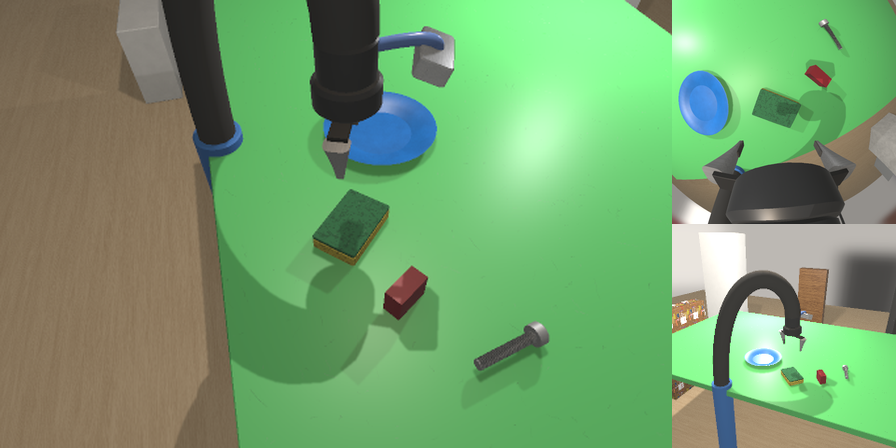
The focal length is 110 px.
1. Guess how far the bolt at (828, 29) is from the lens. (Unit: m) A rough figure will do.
Depth: 0.22 metres.
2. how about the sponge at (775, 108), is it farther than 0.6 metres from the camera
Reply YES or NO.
NO
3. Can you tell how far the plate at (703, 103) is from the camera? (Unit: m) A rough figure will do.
It's 0.26 metres away.
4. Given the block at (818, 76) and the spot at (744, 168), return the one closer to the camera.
The block at (818, 76) is closer to the camera.
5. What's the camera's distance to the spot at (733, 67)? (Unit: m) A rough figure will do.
I'd say 0.25 metres.
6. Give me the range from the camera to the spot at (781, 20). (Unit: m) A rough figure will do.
Looks like 0.22 metres.
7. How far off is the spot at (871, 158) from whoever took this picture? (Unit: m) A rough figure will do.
Roughly 1.72 metres.
